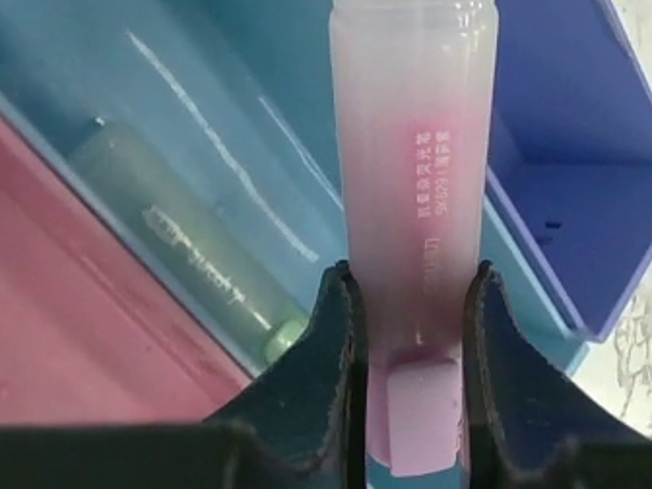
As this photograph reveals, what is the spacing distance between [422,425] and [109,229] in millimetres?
71

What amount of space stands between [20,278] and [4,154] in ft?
0.25

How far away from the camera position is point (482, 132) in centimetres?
11.5

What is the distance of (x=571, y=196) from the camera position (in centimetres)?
26.7

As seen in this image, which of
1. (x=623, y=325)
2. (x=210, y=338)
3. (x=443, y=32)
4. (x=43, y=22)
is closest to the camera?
(x=443, y=32)

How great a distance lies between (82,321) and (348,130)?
126mm

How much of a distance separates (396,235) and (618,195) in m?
0.16

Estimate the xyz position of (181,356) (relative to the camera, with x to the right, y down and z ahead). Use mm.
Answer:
(-41, 32, 232)

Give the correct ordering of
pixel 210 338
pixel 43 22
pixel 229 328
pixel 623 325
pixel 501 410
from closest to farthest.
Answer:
pixel 501 410
pixel 210 338
pixel 43 22
pixel 229 328
pixel 623 325

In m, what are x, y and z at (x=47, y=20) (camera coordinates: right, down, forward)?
(-0.069, -0.056, 0.197)

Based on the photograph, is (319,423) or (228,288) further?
(228,288)

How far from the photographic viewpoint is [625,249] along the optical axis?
0.23m

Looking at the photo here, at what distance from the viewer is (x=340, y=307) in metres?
0.12

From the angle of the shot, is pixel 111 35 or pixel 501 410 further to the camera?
pixel 111 35

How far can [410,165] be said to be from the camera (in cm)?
11.5

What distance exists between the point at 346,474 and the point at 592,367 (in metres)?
0.26

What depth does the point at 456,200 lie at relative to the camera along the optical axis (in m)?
0.12

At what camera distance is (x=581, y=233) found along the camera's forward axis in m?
0.25

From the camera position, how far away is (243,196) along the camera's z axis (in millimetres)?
234

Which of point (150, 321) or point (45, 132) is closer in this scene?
point (45, 132)

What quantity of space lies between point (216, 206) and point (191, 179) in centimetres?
1.1

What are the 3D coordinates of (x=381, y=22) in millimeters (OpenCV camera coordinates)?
(7, -30, 101)

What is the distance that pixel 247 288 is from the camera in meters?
0.23
